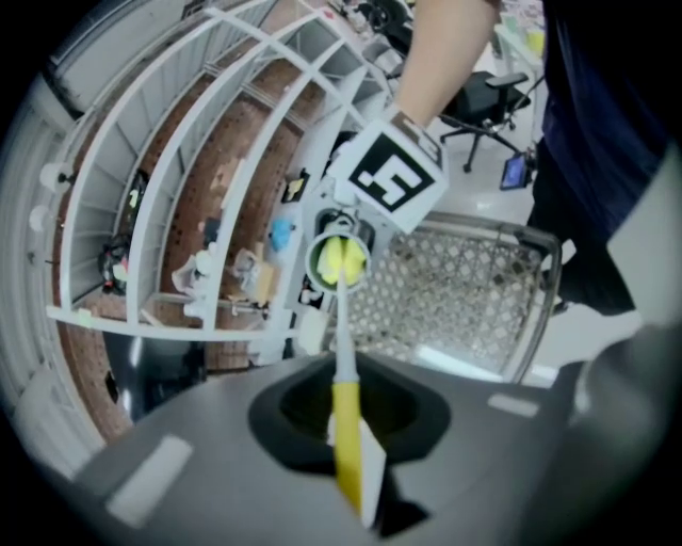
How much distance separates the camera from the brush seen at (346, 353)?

Depth: 10.1 cm.

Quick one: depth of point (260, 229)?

It's about 139.4 cm away.

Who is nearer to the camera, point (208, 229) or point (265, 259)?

Point (208, 229), it seems.

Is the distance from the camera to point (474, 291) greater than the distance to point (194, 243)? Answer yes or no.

No

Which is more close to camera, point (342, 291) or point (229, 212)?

Point (342, 291) is closest.

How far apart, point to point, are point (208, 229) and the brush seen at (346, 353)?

Close to 112.1 cm.

